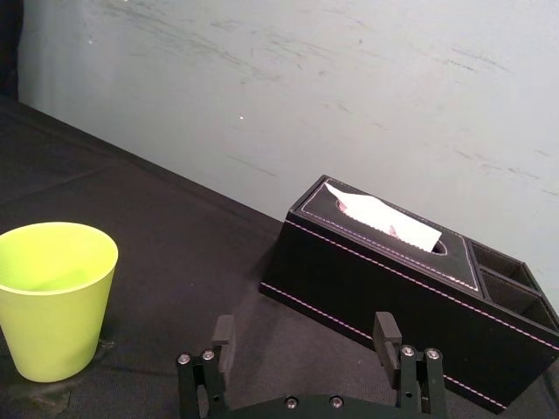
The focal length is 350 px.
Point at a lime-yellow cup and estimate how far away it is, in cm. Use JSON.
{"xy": [55, 298], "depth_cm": 16.7}
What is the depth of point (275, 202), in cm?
76.0
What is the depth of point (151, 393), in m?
0.223
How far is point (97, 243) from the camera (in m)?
0.212
